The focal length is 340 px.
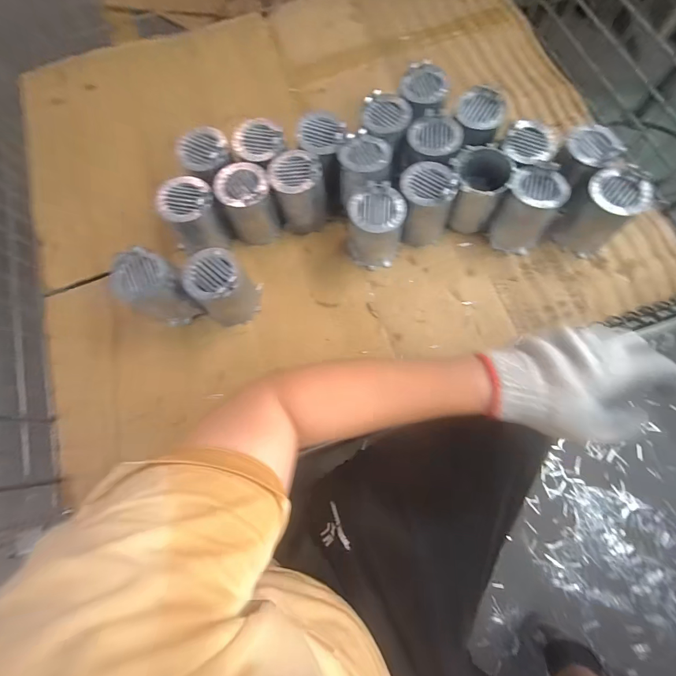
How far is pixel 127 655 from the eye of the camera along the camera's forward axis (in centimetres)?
12.0

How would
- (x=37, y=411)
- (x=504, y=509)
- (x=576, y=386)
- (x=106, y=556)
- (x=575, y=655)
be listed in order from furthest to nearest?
(x=575, y=655) → (x=37, y=411) → (x=504, y=509) → (x=576, y=386) → (x=106, y=556)

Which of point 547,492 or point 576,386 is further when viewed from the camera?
point 547,492

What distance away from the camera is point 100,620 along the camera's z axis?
12.4cm

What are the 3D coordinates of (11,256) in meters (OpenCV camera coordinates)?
(-0.538, -0.135, 0.588)

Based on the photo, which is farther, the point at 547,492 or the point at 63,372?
the point at 547,492

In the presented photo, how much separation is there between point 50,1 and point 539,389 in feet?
4.03

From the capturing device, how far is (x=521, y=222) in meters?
0.56

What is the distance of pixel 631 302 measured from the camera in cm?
56.8

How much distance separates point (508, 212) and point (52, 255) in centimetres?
82.2

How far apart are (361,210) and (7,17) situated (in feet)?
2.89

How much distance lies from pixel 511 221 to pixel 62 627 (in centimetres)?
66.3

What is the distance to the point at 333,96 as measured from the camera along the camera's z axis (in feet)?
2.35

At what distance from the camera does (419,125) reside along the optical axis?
1.870ft

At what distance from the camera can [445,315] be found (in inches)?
23.59

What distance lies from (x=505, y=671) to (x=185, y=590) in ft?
3.10

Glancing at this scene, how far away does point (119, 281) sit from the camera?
1.731 ft

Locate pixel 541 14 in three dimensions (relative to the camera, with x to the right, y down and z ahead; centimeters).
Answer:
(41.3, -65.4, 68.0)

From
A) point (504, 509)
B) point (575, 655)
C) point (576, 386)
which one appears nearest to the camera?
point (576, 386)

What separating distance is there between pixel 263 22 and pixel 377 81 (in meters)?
0.30

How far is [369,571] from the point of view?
1.328 ft

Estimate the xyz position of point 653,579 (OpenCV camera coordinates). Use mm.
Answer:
(712, 542, 752)

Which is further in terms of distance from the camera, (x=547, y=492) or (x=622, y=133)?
(x=547, y=492)
